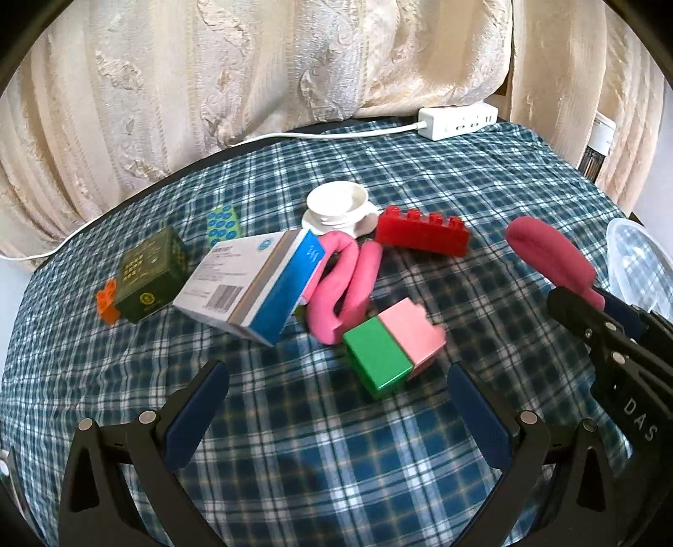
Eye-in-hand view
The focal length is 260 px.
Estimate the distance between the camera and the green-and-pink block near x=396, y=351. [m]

0.113 m

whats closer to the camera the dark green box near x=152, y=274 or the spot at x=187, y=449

The spot at x=187, y=449

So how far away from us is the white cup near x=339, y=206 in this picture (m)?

0.200 m

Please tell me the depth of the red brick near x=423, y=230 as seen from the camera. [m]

0.164 m

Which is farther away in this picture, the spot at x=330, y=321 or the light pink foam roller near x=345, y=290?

The light pink foam roller near x=345, y=290

